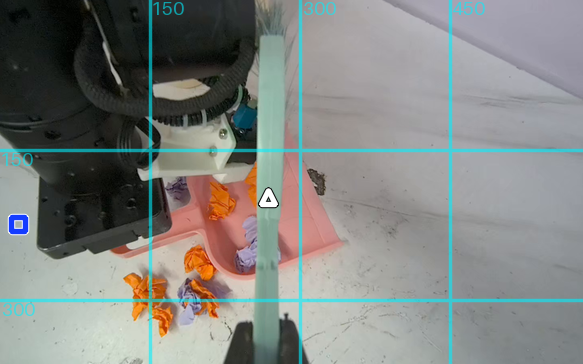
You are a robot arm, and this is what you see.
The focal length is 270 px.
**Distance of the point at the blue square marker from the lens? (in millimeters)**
About 284 mm

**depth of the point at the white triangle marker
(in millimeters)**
About 94 mm

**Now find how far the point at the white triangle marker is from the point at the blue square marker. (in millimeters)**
About 366 mm

